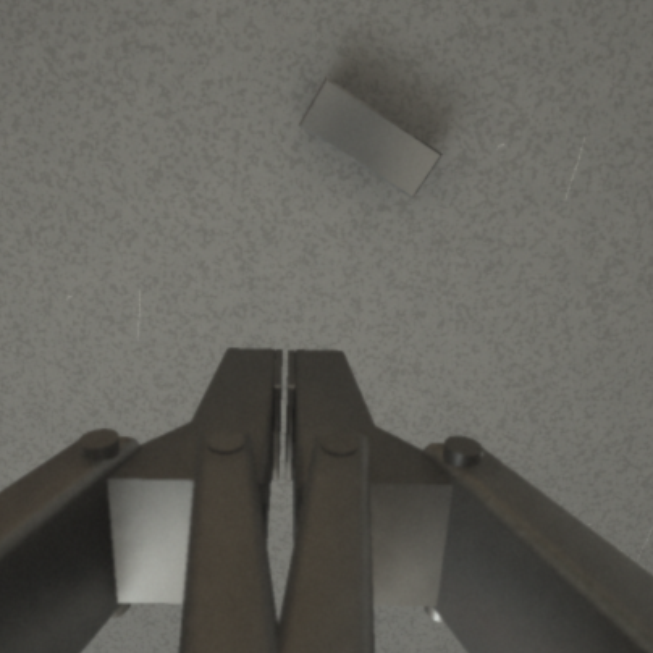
### How far back from the lens is point (188, 252)? Roughly is fine. Answer in a sentence.
It's 27 centimeters away.

### Depth reading at point (639, 437)? Roughly is fine. Answer in a sentence.
I'd estimate 31 centimeters.

### How much distance separates the camera from point (530, 303)? Roughly is fine. Tell me briefly.
About 29 centimeters from the camera.

### Is it the case that point (78, 2) is closer to the camera than point (46, 367)?
Yes.

### Tell me the distance from the viewpoint to point (597, 34). Roughly is fine. Tell me briefly.
Depth: 24 centimeters.

### What distance is point (264, 238) from the camera at? Roughly is fine. Tell me briefly.
27 centimeters from the camera.

### How far off is point (46, 367) from point (264, 238)? Roughly is fine. Answer in a sentence.
That's roughly 14 centimeters.

